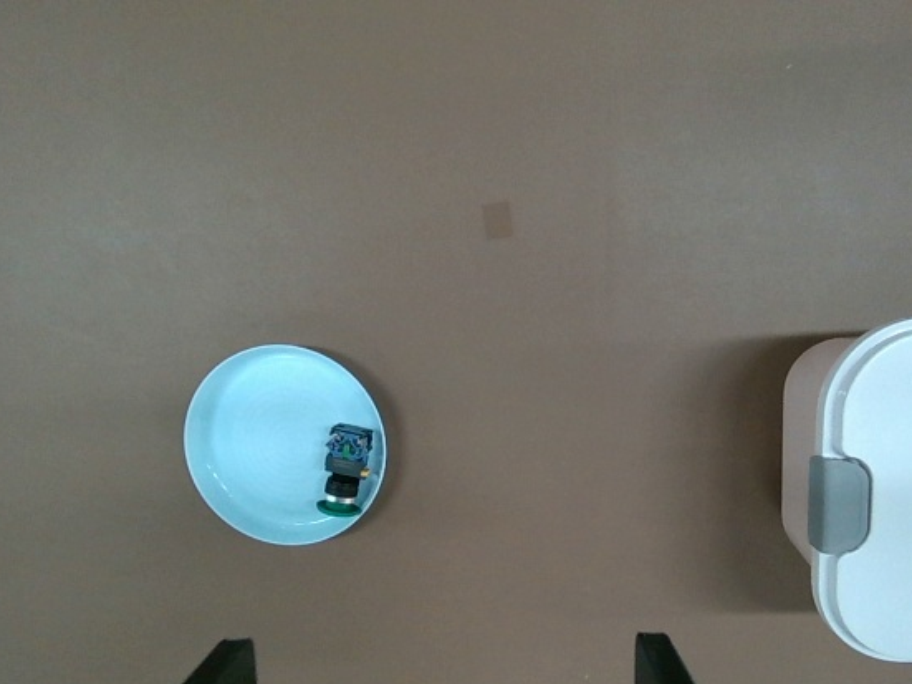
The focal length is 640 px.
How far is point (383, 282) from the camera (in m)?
0.563
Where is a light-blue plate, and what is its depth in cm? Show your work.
Location: (265, 409)
Edge pixels: (184, 444), (384, 444)
Size in the image = 384 - 184 = 200 px
Real size ≈ 18.3 cm
Distance = focal length * real size / size in the image = 640 * 18.3 / 200 = 58.6 cm
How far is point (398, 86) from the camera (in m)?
0.535
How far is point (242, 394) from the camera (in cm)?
58.5
